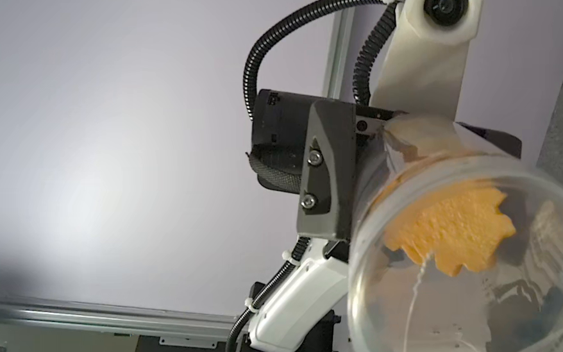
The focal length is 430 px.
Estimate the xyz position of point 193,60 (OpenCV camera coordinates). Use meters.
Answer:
(-0.122, -0.164, 0.740)

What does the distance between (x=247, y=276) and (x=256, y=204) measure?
0.442 ft

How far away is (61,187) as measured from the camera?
2.697 ft

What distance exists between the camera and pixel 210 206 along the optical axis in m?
0.806

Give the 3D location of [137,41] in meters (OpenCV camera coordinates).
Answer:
(-0.197, -0.184, 0.741)

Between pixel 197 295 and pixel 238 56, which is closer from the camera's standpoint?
pixel 238 56

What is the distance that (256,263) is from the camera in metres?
0.829

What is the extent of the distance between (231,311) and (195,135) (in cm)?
31.3

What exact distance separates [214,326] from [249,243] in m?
0.165

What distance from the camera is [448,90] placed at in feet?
0.686

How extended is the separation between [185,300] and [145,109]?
0.323 m

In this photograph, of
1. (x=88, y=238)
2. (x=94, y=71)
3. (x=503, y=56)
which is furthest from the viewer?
(x=88, y=238)

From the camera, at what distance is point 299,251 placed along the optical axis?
1.312 ft

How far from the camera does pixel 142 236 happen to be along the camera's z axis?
83.4cm

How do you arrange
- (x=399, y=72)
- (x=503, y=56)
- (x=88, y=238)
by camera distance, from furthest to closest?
(x=88, y=238) > (x=503, y=56) > (x=399, y=72)

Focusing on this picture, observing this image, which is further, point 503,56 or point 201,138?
point 201,138

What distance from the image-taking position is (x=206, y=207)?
80.7 centimetres

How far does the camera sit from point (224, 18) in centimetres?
71.5

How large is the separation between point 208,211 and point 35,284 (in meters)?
0.310

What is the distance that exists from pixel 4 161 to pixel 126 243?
20.1 centimetres

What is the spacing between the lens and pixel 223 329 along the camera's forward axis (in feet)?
2.809

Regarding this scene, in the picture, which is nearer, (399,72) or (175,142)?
(399,72)

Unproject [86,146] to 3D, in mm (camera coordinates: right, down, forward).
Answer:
(-285, -40, 797)
